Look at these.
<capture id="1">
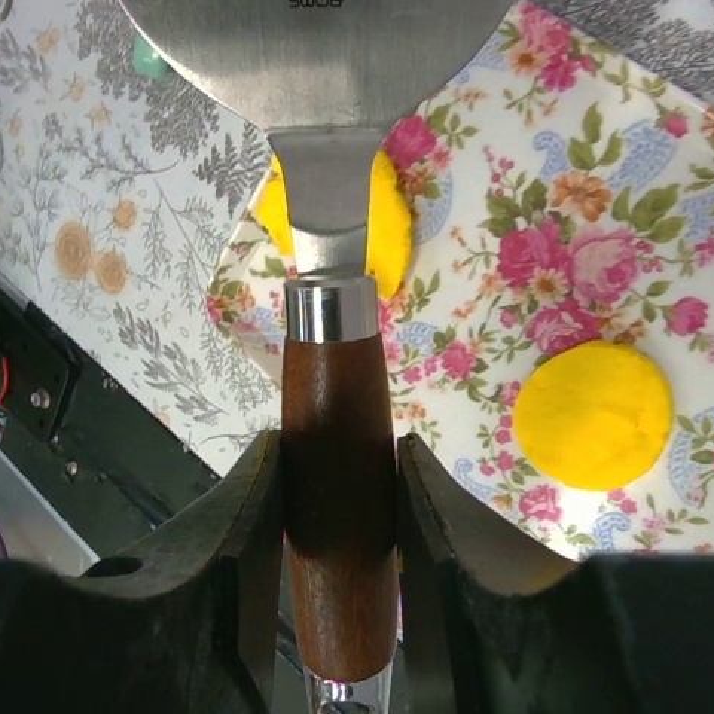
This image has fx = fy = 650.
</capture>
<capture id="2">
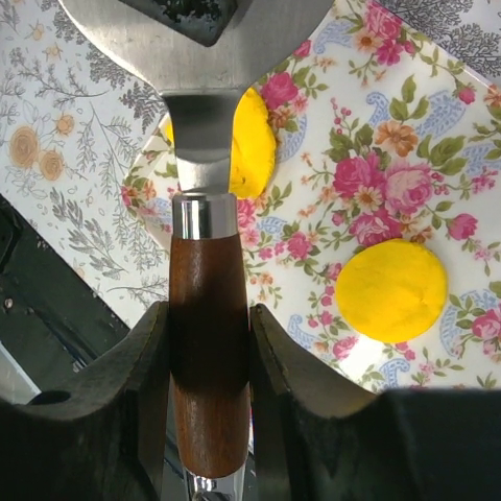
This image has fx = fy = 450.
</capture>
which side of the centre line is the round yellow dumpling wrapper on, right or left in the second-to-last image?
Right
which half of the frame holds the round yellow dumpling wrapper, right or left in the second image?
Right
